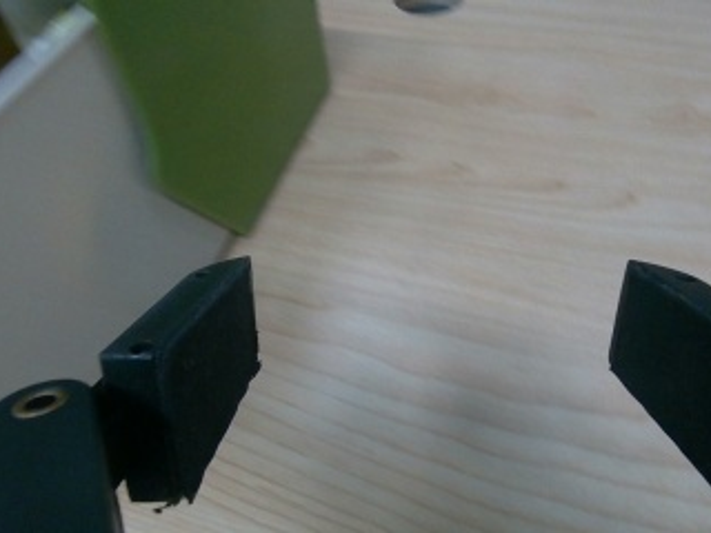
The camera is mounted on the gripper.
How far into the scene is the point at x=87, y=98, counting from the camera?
13.5 cm
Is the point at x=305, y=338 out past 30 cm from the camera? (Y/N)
N
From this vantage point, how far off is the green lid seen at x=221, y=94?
18.6 cm
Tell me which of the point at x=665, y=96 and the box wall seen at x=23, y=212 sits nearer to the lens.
the box wall seen at x=23, y=212
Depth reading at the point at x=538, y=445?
16.5 cm
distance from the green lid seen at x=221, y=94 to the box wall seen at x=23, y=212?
8.6 cm
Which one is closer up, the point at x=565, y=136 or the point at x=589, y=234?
the point at x=589, y=234
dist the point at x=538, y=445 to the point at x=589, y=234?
9.9 cm
